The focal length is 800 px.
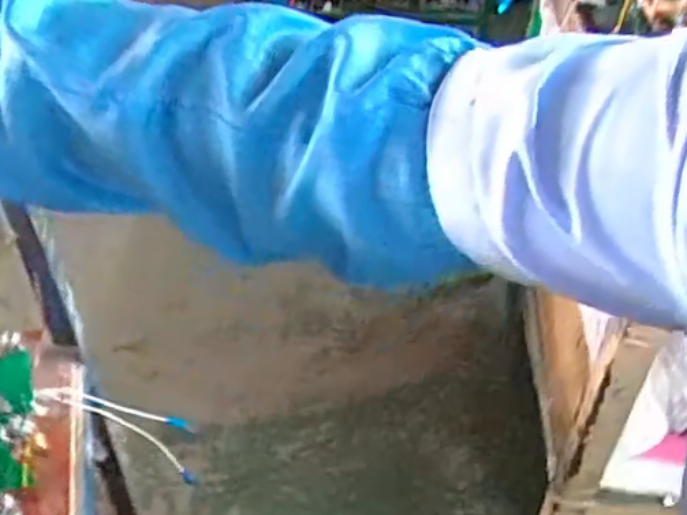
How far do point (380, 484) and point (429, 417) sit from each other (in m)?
0.14

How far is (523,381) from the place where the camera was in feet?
4.38

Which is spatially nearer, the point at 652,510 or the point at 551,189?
the point at 551,189

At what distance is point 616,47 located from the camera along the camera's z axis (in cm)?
28.9

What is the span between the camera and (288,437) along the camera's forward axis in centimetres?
140.1

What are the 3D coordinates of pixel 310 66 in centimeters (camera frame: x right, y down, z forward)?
(-1.3, -7.6, 32.0)

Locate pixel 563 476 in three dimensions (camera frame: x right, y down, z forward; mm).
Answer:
(249, 248, 904)

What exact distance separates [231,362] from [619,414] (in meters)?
1.00

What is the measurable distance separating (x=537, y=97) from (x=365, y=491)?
1.16m

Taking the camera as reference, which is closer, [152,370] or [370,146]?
[370,146]

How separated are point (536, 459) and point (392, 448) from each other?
0.790 ft

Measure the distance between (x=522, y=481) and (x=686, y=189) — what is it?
117.0 cm

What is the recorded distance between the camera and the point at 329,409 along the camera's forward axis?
1.43m

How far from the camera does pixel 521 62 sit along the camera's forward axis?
293mm

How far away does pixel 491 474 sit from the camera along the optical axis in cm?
134.6

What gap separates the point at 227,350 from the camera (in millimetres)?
1661

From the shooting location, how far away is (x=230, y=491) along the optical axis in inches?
53.28

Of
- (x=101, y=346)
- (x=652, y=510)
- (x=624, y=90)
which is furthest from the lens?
(x=101, y=346)

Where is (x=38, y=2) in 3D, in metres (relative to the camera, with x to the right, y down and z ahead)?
(-0.136, -0.114, 0.355)

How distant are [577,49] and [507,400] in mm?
1115

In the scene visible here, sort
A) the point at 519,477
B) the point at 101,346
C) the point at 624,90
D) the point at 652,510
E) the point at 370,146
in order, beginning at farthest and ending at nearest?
1. the point at 101,346
2. the point at 519,477
3. the point at 652,510
4. the point at 370,146
5. the point at 624,90

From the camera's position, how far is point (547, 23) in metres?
1.13

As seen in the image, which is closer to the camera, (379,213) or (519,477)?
(379,213)
